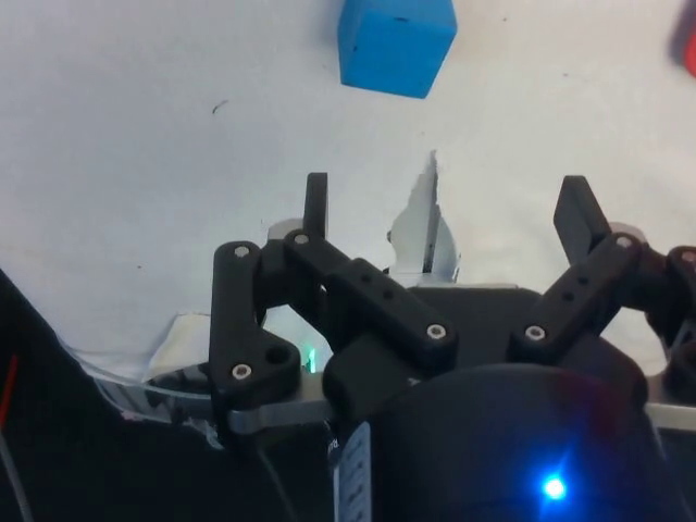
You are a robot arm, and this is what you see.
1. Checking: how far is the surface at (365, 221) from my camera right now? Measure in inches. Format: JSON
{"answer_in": 21.5}
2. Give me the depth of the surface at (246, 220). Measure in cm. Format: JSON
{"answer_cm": 54.2}
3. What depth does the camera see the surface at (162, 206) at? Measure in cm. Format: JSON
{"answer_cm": 52.5}
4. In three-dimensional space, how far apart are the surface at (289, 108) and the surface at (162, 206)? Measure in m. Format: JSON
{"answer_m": 0.148}
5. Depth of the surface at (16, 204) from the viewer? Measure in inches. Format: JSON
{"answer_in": 20.4}
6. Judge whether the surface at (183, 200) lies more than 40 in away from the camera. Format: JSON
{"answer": false}
